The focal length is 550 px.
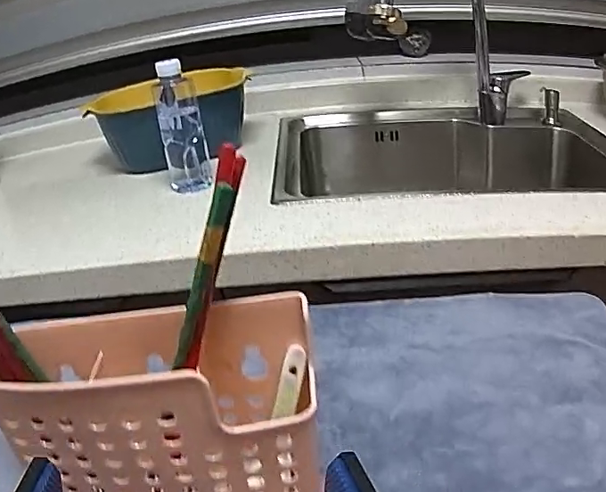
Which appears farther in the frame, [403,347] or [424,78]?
[424,78]

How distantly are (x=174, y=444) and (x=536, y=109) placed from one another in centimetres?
100.0

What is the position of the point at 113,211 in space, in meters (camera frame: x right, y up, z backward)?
(-0.251, 0.050, -0.710)

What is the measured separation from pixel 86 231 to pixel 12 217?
182 mm

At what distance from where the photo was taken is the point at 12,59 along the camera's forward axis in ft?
3.41

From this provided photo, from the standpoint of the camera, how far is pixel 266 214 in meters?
0.64

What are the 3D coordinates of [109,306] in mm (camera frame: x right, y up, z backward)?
(-217, -65, -591)

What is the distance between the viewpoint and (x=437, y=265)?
565mm

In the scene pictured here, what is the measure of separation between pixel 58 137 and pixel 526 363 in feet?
3.32

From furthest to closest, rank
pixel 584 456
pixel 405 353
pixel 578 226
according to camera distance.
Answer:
1. pixel 578 226
2. pixel 405 353
3. pixel 584 456

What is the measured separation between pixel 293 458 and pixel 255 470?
0.02 m

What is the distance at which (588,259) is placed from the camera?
0.56 meters

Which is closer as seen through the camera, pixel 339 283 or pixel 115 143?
pixel 339 283

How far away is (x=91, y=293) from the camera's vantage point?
58.1 centimetres

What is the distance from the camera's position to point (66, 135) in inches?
42.61

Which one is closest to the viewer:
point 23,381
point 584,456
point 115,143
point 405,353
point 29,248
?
point 23,381

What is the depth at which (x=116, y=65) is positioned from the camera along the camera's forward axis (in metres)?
1.10

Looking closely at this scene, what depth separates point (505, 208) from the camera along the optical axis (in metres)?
0.61

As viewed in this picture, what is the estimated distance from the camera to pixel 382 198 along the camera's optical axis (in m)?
0.65

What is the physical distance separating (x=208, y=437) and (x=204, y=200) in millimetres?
469

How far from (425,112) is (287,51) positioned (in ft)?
1.01

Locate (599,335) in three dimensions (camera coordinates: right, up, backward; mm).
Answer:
(282, -71, -461)

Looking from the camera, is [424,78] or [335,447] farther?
[424,78]
